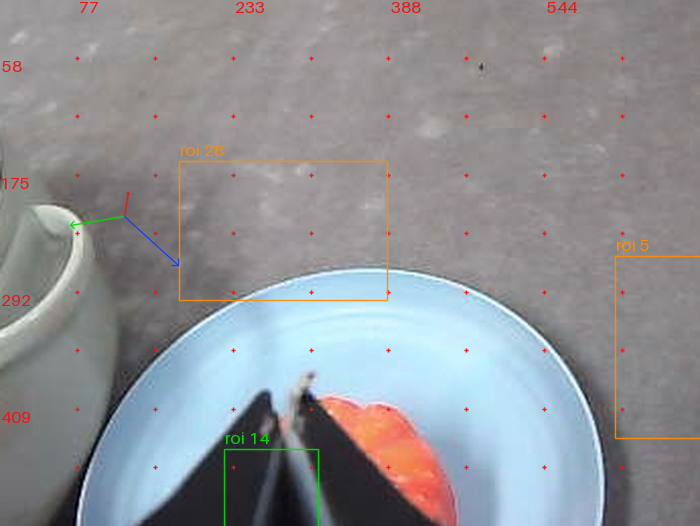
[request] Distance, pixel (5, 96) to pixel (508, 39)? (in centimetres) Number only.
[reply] 35.3
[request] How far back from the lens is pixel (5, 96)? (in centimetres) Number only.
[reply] 64.0
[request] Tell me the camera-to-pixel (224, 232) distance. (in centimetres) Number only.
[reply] 49.0
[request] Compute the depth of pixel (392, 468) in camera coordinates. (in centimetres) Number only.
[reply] 30.9
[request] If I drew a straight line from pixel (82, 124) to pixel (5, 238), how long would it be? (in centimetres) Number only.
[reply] 28.3
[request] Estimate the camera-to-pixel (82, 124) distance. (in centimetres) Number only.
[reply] 59.3
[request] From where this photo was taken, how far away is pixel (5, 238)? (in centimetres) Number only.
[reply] 32.7
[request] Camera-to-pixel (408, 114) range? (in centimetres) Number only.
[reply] 52.2
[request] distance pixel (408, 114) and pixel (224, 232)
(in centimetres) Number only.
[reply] 12.6
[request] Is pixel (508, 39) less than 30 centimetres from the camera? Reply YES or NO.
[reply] NO
